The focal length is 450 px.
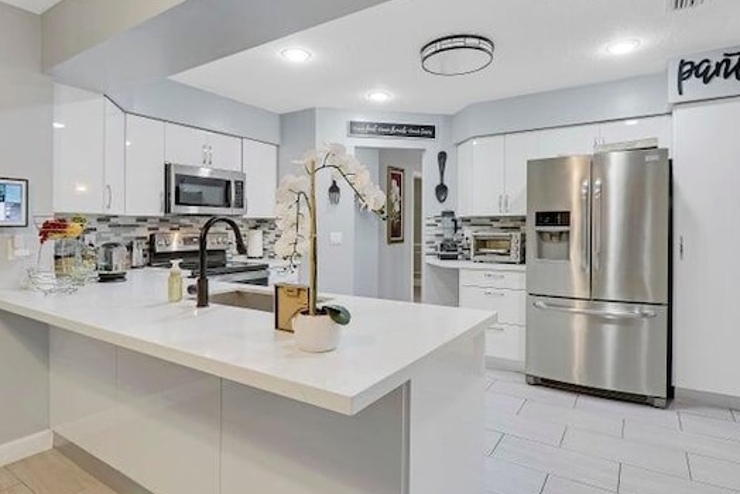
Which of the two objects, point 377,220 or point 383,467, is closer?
point 383,467

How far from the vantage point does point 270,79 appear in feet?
11.6

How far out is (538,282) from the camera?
11.4 ft

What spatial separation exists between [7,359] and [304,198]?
2.04m

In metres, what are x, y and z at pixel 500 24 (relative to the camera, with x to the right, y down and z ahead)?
(0.76, -1.29, 2.52)

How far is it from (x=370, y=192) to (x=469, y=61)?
1827mm

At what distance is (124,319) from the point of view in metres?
1.64

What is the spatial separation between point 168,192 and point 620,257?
3459 mm

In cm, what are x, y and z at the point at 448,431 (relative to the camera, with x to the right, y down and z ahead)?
(26, 61, 152)

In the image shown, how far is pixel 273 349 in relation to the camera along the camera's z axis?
1.31 metres

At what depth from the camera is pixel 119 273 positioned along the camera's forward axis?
110 inches

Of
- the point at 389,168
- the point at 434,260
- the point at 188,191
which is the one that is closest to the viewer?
the point at 188,191

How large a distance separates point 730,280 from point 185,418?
3.37m

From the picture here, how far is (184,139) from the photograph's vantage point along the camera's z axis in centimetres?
374

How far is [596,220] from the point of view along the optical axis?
3.18m

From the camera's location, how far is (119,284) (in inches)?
101

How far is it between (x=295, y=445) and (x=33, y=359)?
6.10 ft

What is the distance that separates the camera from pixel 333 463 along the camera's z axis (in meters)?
1.37

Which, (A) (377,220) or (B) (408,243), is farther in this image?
(B) (408,243)

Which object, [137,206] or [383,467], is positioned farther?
[137,206]

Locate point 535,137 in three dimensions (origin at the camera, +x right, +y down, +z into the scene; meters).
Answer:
(1.48, -0.98, 3.91)

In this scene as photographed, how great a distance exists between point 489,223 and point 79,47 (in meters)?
3.63

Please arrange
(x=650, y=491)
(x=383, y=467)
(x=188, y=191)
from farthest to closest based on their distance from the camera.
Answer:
(x=188, y=191) → (x=650, y=491) → (x=383, y=467)
